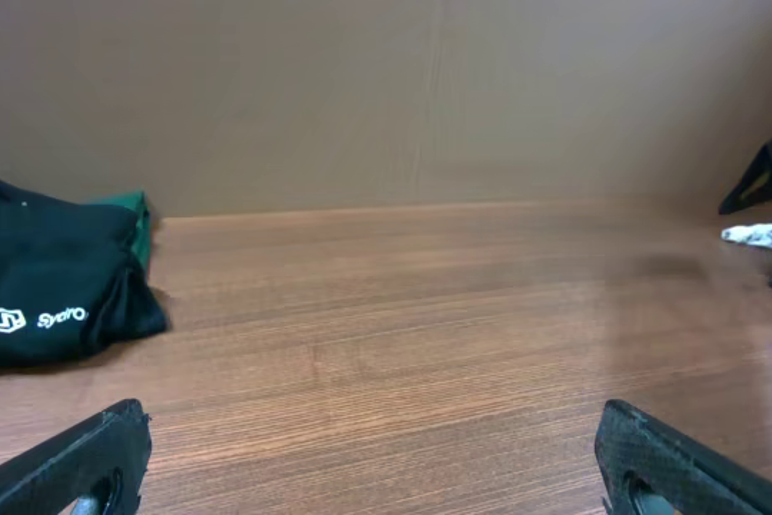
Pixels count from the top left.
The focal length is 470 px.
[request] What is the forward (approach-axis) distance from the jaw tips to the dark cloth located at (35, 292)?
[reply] approximately 23.2 cm
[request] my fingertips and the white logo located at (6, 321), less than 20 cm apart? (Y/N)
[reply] N
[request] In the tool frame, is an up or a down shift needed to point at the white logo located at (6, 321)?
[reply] down
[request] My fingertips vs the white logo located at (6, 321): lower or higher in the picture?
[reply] lower
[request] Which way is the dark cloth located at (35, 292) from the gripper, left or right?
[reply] left
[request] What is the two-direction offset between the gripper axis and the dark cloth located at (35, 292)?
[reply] 26.1 cm to the left, 10.5 cm down
